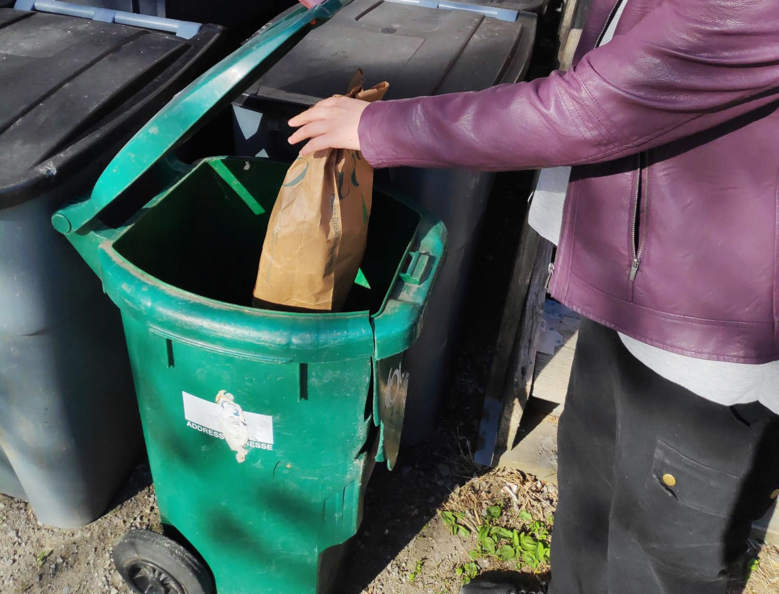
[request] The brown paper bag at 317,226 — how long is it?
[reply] 0.37 m
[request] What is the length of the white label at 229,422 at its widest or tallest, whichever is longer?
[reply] 0.15 m
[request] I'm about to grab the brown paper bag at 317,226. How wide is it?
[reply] 0.15 m
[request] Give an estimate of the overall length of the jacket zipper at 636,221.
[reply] 0.16 m
